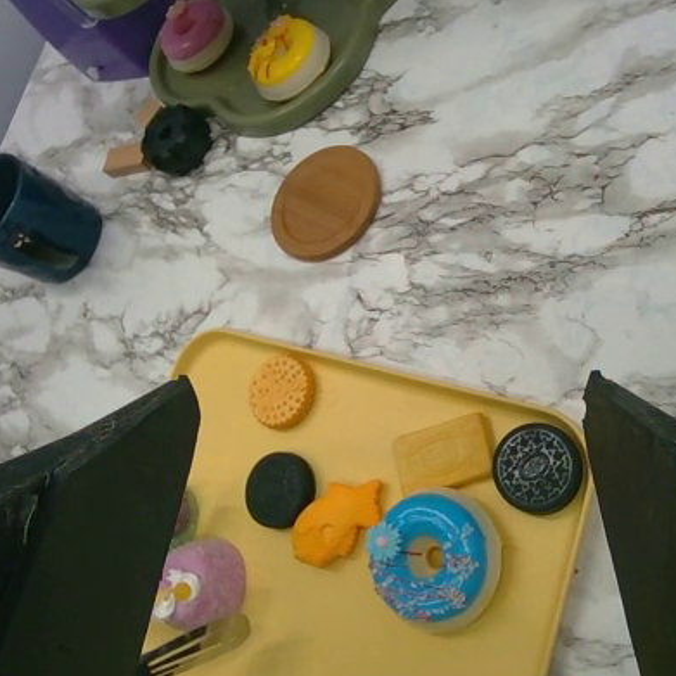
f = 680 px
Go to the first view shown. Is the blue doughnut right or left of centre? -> right
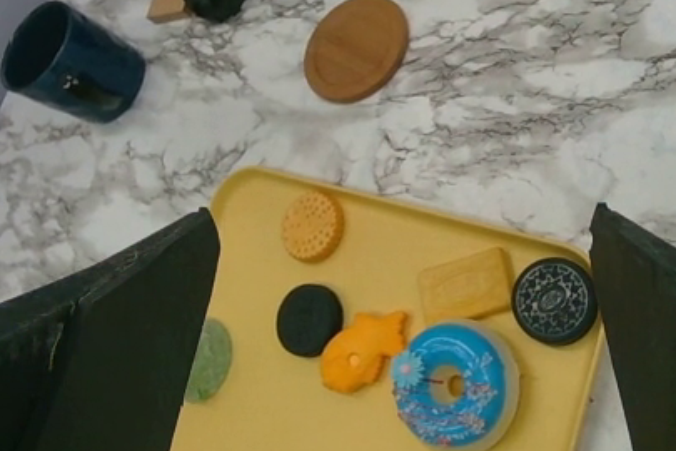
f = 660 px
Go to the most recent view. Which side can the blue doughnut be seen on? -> right
